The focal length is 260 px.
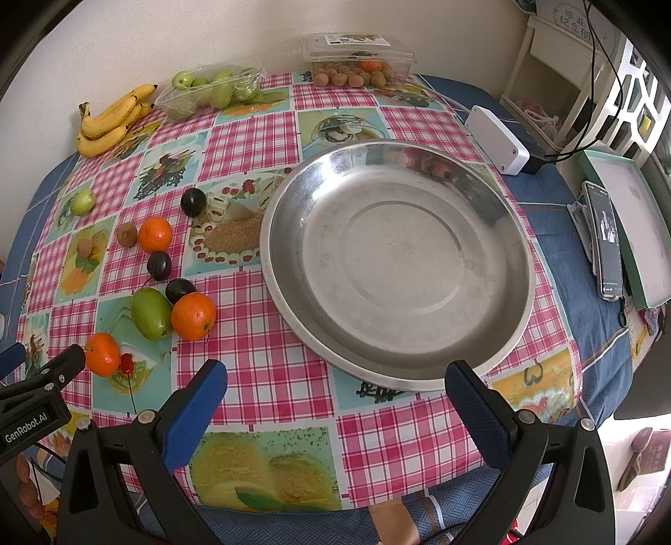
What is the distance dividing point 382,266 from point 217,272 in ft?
0.464

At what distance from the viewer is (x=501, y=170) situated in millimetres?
265

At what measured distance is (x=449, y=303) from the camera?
0.198 m

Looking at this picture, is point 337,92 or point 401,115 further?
point 337,92

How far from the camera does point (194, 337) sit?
0.164 metres

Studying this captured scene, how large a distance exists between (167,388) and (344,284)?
0.170 m

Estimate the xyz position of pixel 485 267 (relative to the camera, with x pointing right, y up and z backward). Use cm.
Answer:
(14.0, 1.9, -20.9)

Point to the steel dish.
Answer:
(293, 234)

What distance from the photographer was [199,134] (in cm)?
28.6

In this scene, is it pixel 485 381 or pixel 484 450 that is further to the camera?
pixel 485 381

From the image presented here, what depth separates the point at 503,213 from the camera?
0.668 feet

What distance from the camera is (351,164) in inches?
9.15

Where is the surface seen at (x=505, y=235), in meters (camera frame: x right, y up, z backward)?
(0.164, 0.050, -0.202)

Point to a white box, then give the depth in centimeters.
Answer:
(496, 138), 25.3 centimeters

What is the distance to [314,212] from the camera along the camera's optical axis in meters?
0.226

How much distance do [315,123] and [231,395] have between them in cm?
32.2

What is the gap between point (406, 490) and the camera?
136mm

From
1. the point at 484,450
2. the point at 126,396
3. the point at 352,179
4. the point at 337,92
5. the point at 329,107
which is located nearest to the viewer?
the point at 484,450

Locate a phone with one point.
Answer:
(604, 243)

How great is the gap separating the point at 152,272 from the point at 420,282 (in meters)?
0.235
